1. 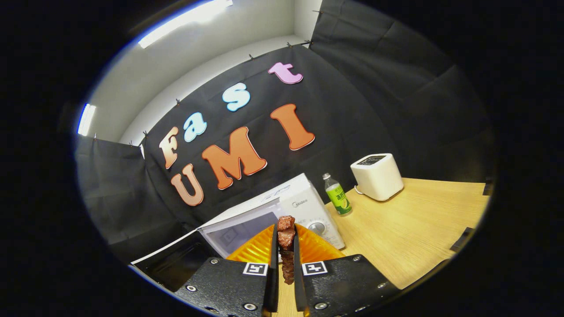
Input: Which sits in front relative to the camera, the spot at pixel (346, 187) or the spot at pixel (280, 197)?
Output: It's the spot at pixel (280, 197).
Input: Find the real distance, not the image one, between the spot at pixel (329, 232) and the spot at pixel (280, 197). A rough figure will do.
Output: Estimated: 15 cm.
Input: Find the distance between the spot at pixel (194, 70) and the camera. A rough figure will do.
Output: Roughly 98 cm from the viewpoint.
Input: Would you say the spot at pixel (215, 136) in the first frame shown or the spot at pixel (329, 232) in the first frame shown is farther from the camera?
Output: That's the spot at pixel (215, 136) in the first frame shown.
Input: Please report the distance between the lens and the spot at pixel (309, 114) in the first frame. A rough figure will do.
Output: Its depth is about 77 cm.
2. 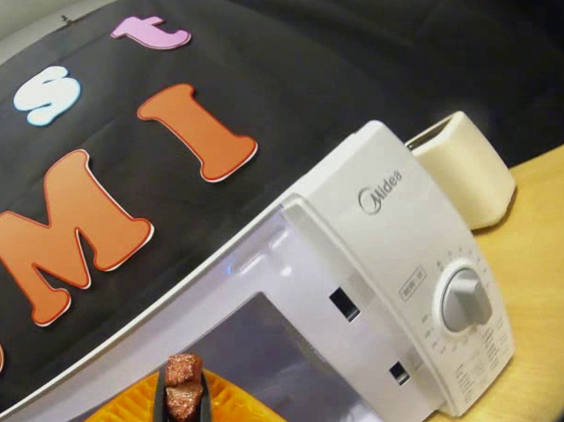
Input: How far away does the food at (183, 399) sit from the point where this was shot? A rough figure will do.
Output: Its depth is about 9 cm.
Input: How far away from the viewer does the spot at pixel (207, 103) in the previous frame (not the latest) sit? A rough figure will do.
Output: 83 cm or so.
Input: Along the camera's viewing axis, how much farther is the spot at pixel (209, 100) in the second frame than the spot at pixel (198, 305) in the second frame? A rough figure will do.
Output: That's about 52 cm.
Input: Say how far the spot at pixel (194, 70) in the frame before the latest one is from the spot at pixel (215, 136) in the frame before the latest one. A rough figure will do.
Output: About 112 cm.
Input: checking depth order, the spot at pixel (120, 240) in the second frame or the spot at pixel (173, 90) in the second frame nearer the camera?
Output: The nearer one is the spot at pixel (120, 240) in the second frame.
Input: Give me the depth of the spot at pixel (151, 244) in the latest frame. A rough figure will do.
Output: It's about 54 cm away.
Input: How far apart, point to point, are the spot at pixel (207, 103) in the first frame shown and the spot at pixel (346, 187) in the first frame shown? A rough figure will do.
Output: Just about 113 cm.
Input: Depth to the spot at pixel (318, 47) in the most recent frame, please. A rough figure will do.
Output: Maybe 81 cm.
